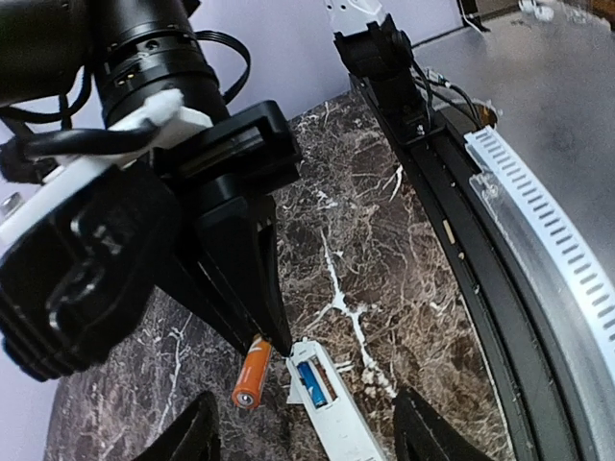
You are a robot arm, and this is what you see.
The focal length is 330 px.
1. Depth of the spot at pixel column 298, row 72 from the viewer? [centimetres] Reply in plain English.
The camera sees the spot at pixel column 298, row 72 at a depth of 62.3 cm.
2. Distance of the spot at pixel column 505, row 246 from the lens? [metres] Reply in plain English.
The camera is separated from the spot at pixel column 505, row 246 by 0.259 m.
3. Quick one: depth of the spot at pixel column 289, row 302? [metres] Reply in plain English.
Relative to the camera, the spot at pixel column 289, row 302 sits at a depth of 0.347 m.
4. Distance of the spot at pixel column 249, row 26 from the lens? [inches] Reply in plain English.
The distance from the camera to the spot at pixel column 249, row 26 is 21.5 in.
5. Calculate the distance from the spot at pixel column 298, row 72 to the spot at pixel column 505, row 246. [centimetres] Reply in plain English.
Taking depth into account, the spot at pixel column 298, row 72 and the spot at pixel column 505, row 246 are 53.2 cm apart.
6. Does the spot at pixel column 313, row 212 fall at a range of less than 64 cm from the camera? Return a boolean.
true
